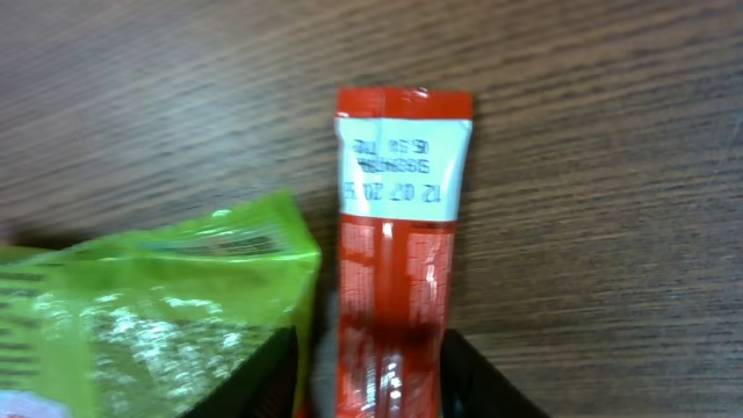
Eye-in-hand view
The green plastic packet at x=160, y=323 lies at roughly 10.6 centimetres from the camera.
